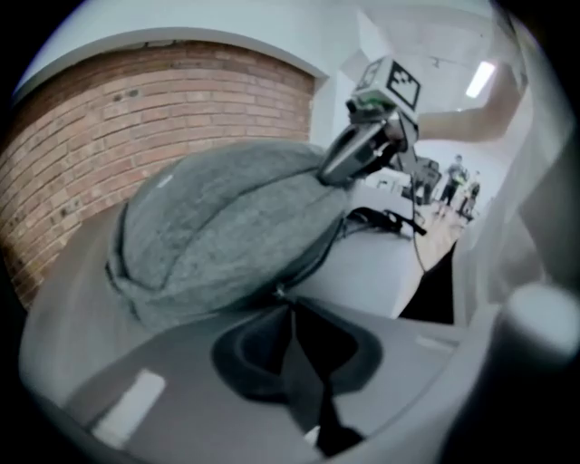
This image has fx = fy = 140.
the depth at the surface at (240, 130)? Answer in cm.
58.8cm or so.
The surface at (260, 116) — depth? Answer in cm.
The camera is 61.1cm from the surface at (260, 116).
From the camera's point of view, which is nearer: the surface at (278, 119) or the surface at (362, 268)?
Should be the surface at (362, 268).
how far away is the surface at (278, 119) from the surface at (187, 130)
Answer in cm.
I'd say 52.6cm.
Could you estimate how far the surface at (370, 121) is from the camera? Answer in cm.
Roughly 13.3cm from the viewpoint.
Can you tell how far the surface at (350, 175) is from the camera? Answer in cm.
Maybe 16.6cm.
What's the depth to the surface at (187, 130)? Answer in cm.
42.5cm or so.
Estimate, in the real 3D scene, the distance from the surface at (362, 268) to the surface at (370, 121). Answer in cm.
My estimate is 19.3cm.
